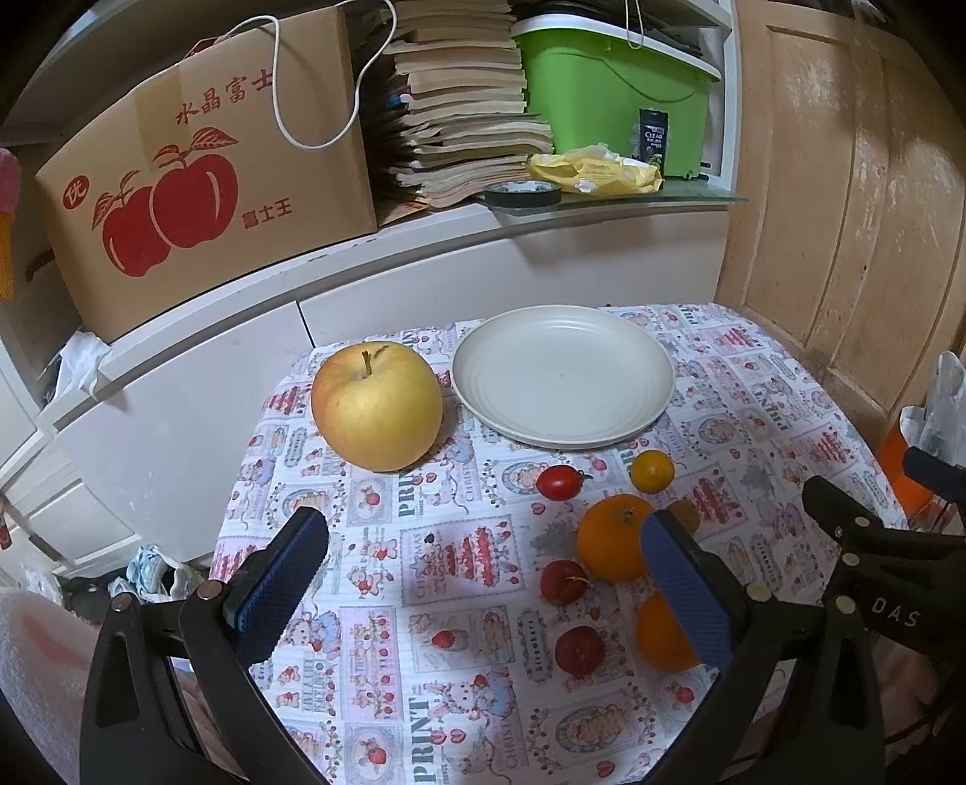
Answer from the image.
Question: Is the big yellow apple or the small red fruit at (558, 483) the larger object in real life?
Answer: the big yellow apple

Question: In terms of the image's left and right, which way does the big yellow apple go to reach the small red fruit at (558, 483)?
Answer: right

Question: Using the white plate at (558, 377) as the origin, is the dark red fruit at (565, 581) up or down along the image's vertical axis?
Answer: down

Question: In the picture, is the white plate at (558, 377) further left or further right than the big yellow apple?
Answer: right

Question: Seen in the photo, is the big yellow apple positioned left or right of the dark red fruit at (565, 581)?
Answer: left

